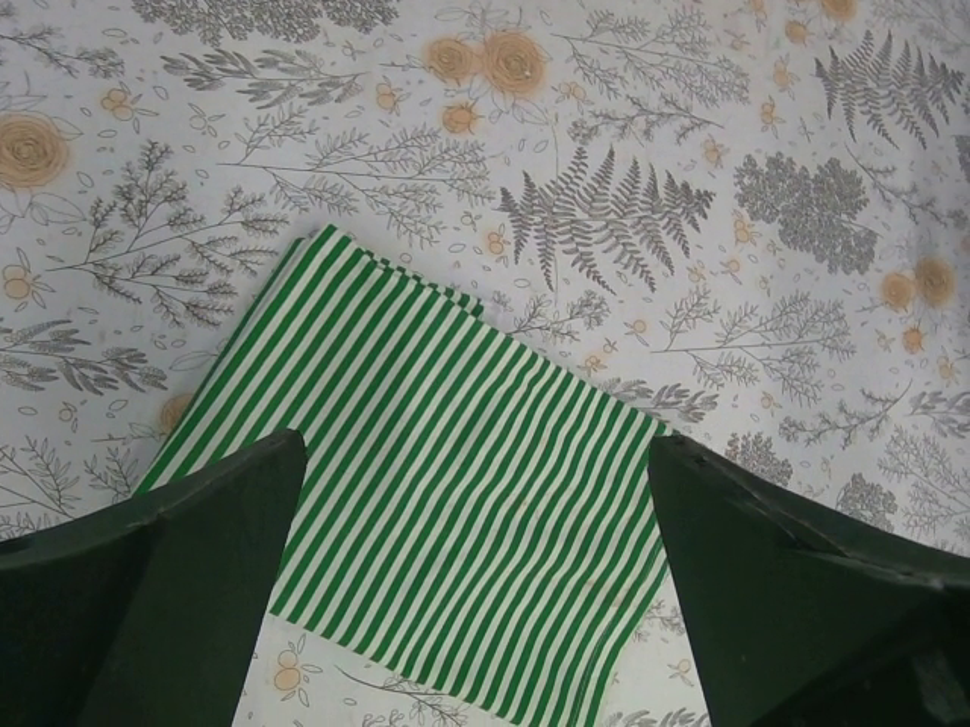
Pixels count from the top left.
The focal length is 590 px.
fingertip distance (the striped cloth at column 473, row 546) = 0.195 m.
